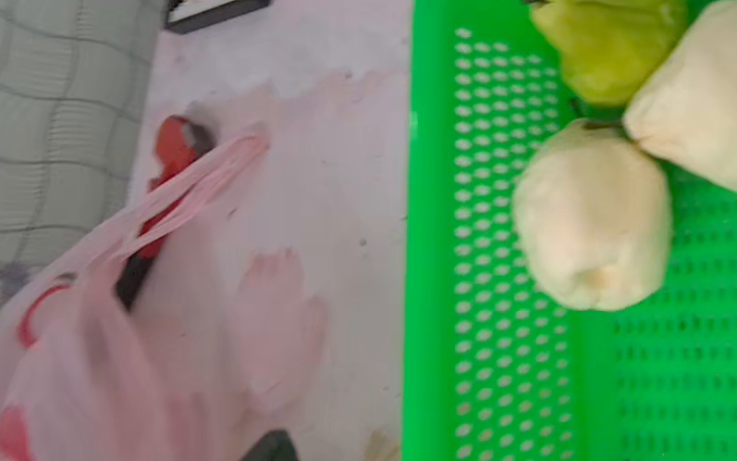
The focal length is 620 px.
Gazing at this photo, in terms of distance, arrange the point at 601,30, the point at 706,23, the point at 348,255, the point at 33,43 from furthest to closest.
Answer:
the point at 33,43 > the point at 348,255 > the point at 601,30 > the point at 706,23

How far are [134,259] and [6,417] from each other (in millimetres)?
143

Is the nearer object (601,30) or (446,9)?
(601,30)

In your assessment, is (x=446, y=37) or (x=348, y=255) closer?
(x=446, y=37)

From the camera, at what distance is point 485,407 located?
26.8 centimetres

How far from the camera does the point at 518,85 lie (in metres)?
0.293

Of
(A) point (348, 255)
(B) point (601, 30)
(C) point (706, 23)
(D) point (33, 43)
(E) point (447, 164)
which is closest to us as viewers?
(C) point (706, 23)

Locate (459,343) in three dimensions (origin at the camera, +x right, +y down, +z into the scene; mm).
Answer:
(39, 42, 264)

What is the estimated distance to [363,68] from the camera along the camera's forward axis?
451 mm

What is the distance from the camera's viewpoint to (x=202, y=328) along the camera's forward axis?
0.555m

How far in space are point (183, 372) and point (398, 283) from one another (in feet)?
0.768

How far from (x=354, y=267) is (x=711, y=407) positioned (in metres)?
0.242

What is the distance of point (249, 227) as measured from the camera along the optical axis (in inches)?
20.82

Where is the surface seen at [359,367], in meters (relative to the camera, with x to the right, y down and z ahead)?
(-0.001, 0.076, 0.425)

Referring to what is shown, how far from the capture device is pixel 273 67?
1.746 ft

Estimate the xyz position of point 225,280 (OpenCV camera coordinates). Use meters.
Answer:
(-0.104, 0.030, 0.542)

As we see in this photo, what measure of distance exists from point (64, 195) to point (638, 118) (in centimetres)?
60.7

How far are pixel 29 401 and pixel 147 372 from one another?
6.6 centimetres

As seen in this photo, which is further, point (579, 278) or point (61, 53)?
point (61, 53)

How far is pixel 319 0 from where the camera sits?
49.8 cm

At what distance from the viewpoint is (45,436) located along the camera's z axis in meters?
0.477

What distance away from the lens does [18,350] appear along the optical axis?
531 mm

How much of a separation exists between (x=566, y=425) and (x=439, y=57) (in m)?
0.167
